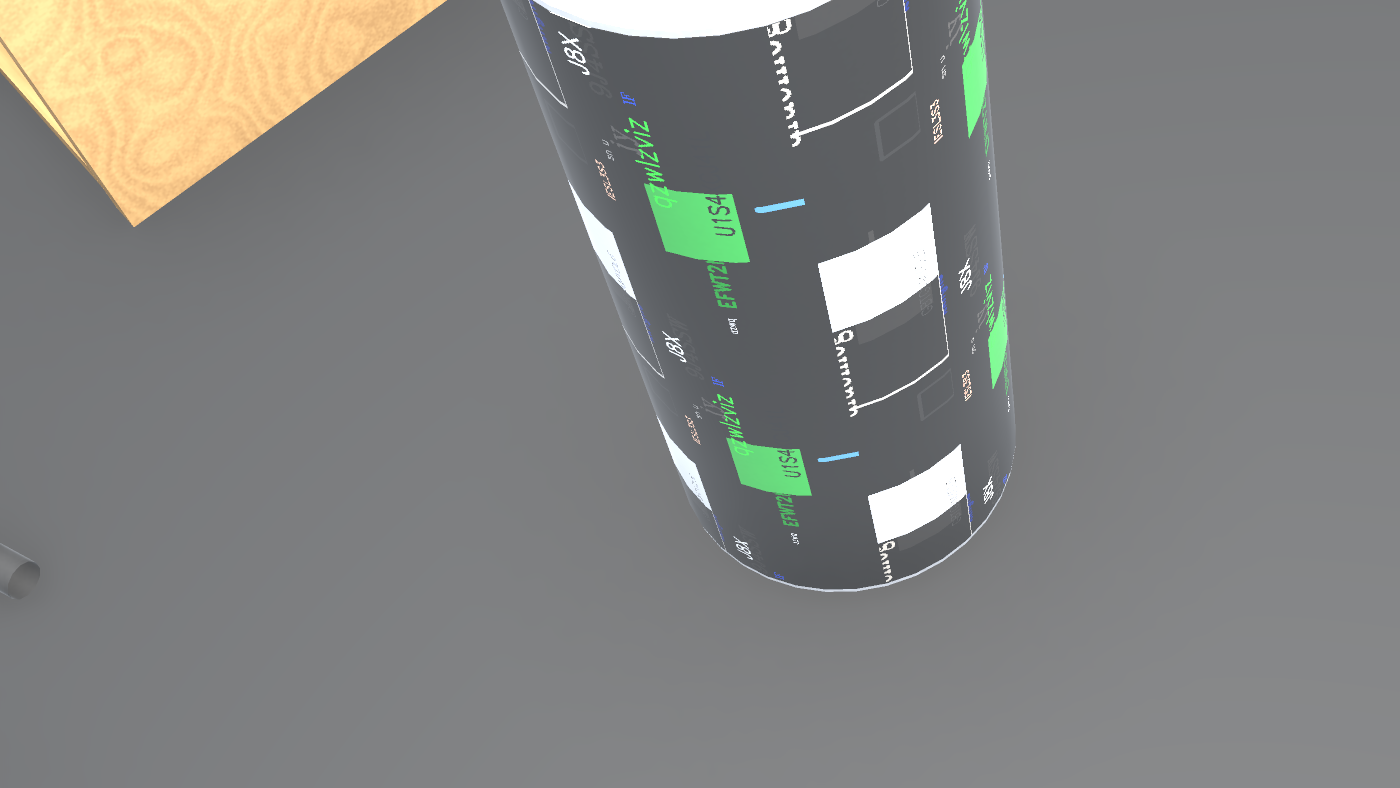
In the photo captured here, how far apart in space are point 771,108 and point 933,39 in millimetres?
20

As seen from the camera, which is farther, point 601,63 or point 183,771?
point 183,771

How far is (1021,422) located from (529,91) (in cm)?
11.6

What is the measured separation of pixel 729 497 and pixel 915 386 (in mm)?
39

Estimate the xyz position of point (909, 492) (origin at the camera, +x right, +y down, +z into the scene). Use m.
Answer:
(0.029, 0.014, 0.277)

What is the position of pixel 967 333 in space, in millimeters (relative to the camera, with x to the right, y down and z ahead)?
(35, -8, 258)

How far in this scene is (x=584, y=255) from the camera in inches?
13.62

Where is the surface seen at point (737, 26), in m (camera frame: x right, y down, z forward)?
(0.004, -0.036, 0.193)

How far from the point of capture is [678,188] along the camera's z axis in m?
0.217

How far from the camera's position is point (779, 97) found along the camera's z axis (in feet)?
0.665

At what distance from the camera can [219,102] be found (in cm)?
36.3

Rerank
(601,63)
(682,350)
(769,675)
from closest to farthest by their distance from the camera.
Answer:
1. (601,63)
2. (682,350)
3. (769,675)

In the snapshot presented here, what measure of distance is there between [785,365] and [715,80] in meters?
0.054

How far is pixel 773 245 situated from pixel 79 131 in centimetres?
17.1

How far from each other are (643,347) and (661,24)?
73mm

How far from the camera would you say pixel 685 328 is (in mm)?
244

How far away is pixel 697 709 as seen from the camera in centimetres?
29.8

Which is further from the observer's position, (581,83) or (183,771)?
(183,771)

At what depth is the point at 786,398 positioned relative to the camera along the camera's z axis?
25.2 cm

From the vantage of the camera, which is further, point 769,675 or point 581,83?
point 769,675

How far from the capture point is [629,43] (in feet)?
0.647

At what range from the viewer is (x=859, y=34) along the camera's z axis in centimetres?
20.0

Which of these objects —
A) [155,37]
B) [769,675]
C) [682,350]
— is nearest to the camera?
[682,350]
